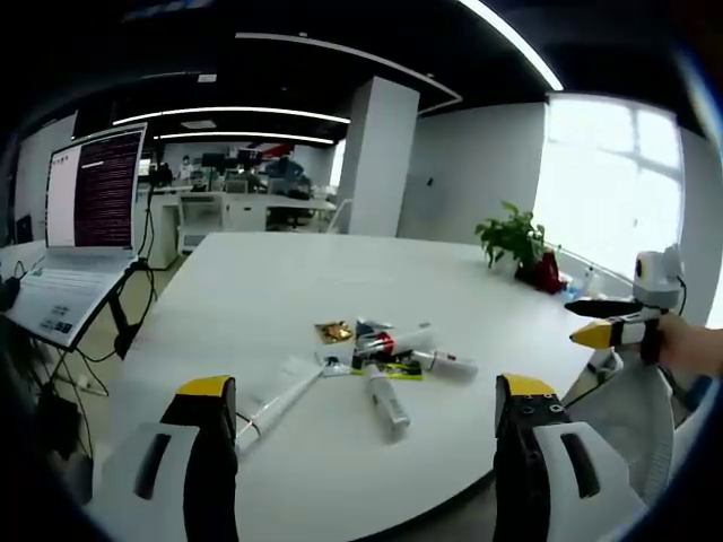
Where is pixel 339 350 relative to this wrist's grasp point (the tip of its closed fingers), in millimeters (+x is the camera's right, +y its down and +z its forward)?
(-45, 88, 275)

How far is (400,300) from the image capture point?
627 millimetres

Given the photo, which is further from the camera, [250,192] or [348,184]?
[250,192]

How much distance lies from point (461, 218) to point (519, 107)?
1774mm

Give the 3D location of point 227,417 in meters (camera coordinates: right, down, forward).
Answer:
(-0.057, 0.059, 0.072)

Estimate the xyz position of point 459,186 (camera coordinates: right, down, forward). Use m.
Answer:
(1.283, -1.167, 3.012)

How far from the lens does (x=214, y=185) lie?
3965mm

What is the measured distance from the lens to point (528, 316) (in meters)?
0.633

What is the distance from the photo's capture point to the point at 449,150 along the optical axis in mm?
3125

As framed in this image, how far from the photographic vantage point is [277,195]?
327.1 centimetres

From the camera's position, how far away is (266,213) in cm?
221.7

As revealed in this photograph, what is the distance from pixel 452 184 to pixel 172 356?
3.511 metres

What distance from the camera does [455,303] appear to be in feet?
2.171

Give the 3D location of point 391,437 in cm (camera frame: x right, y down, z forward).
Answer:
(3.1, 20.8, 24.6)

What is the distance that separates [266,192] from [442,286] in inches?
145.81

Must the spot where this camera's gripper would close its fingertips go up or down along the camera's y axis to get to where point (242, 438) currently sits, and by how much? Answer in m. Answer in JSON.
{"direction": "down", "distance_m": 0.129}

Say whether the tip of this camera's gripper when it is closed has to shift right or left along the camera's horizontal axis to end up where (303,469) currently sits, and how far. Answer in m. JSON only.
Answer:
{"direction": "left", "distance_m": 0.066}

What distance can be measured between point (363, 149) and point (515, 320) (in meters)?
2.717

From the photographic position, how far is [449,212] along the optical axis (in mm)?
3216

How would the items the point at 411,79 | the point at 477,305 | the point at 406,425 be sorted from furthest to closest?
the point at 411,79
the point at 477,305
the point at 406,425

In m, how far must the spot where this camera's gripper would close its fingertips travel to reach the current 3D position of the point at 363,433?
0.195

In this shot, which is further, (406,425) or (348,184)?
(348,184)

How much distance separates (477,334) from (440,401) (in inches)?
9.88

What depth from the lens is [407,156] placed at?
295.7cm

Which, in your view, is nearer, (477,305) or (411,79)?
(477,305)

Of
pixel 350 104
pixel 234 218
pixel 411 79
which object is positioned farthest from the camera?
pixel 350 104

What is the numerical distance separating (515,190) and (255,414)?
2.967 meters
